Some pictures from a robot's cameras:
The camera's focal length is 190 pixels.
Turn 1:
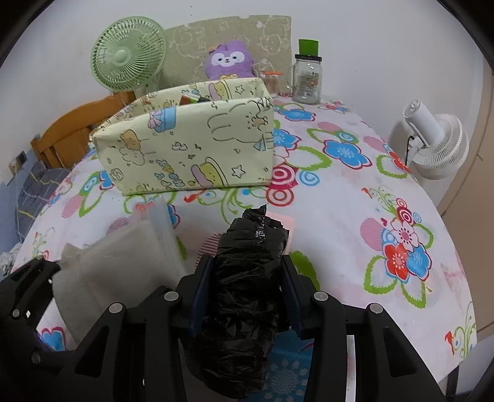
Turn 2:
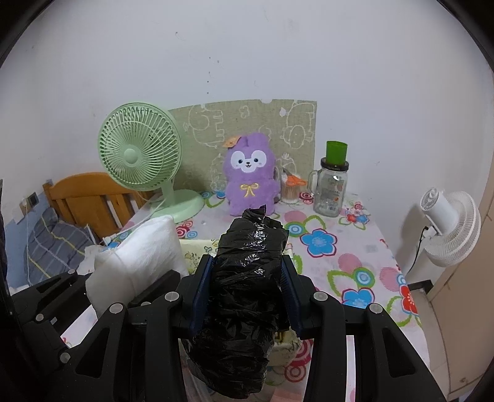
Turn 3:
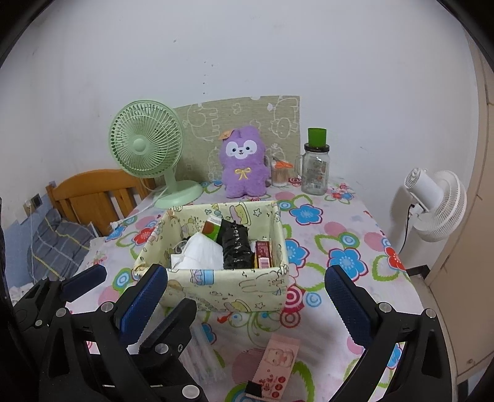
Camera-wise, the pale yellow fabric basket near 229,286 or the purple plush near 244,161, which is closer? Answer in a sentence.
I'd say the pale yellow fabric basket.
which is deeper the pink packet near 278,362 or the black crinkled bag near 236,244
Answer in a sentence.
I think the black crinkled bag.
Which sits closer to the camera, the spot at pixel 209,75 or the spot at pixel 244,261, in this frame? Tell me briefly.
the spot at pixel 244,261
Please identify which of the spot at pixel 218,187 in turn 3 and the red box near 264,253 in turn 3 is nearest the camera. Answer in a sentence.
The nearer one is the red box near 264,253 in turn 3.
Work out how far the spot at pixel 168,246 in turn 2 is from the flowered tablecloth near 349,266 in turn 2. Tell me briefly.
About 33.4 cm.
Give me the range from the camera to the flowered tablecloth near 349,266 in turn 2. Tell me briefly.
Approximately 32.3 cm.
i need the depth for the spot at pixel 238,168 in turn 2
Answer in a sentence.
The camera is 46.9 cm from the spot at pixel 238,168 in turn 2.
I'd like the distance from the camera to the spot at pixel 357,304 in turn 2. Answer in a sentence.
I'd say 25.2 cm.
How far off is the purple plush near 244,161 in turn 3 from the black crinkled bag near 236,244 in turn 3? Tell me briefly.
Around 30.4 cm.
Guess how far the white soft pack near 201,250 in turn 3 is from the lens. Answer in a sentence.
The camera is 27.9 cm from the white soft pack near 201,250 in turn 3.
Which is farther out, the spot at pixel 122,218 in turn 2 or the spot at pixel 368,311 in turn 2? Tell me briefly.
Looks like the spot at pixel 122,218 in turn 2.
